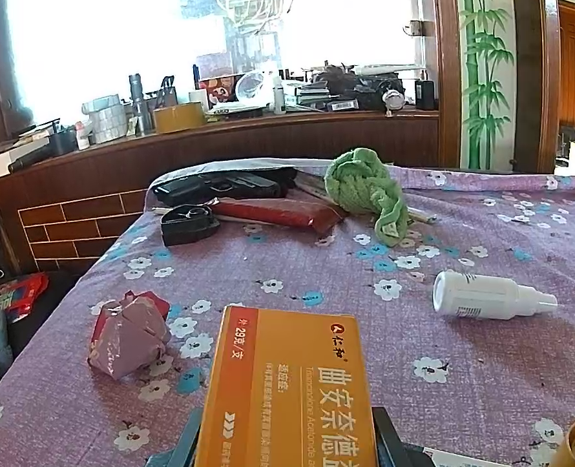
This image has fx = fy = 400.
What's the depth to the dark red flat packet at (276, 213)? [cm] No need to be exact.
43
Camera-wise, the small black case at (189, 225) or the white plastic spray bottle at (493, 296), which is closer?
white plastic spray bottle
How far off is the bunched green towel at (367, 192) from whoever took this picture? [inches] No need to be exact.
17
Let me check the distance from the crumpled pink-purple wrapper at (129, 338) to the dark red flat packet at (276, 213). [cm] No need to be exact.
24
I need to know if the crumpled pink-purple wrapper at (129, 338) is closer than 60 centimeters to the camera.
Yes
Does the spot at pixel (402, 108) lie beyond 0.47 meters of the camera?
Yes
